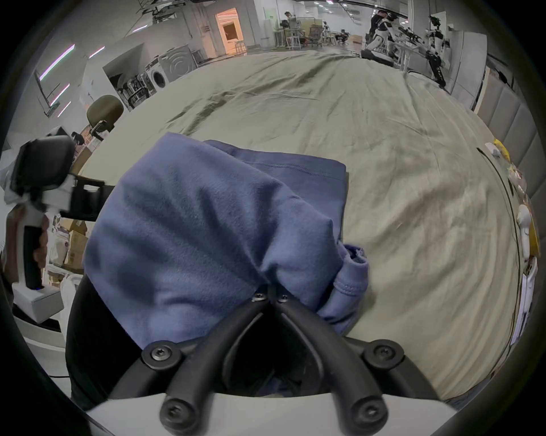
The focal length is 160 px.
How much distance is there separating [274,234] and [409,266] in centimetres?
11.3

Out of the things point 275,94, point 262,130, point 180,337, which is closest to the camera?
point 180,337

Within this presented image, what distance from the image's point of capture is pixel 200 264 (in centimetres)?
10.3

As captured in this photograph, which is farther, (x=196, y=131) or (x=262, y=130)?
(x=196, y=131)

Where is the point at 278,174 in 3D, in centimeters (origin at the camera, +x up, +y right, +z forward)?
(3.9, 0.5, 14.0)

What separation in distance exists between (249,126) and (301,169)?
113mm

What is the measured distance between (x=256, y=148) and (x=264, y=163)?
0.127ft

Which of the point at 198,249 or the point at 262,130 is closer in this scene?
the point at 198,249

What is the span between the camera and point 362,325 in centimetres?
8.7

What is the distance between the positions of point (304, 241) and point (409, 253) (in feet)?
0.32

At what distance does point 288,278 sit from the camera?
0.09 metres

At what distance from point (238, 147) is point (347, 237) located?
142 millimetres

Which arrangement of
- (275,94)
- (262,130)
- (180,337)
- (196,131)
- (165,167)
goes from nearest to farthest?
(180,337)
(165,167)
(262,130)
(196,131)
(275,94)

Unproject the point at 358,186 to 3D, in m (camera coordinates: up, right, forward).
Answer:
(0.030, 0.078, 0.133)

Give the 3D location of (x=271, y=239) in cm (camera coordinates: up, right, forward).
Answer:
(-1.4, -0.1, 10.4)

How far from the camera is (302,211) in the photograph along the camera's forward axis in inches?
3.88

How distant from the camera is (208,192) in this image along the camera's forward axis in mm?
110

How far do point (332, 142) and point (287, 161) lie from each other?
2.58 inches

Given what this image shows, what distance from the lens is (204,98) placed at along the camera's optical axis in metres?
0.29

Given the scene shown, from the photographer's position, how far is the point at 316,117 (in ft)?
0.61

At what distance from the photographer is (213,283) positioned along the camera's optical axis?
9.7 cm

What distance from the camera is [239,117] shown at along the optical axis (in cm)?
21.1
